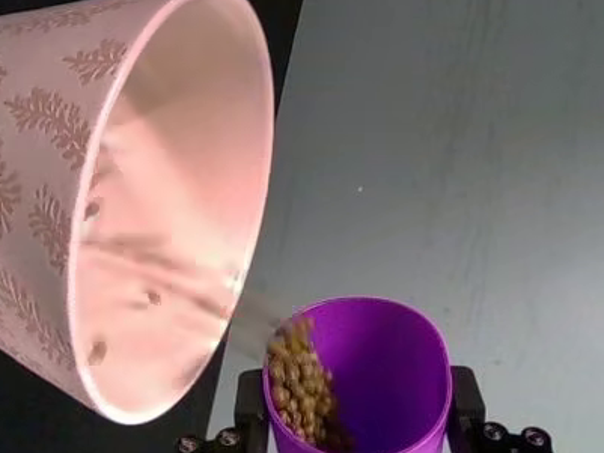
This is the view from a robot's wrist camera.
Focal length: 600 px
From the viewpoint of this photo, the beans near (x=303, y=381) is 0.171 m away.
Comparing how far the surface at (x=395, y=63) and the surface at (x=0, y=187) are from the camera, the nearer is the surface at (x=0, y=187).
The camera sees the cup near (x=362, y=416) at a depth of 0.182 m.
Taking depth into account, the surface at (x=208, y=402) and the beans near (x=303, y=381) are 0.334 m apart.
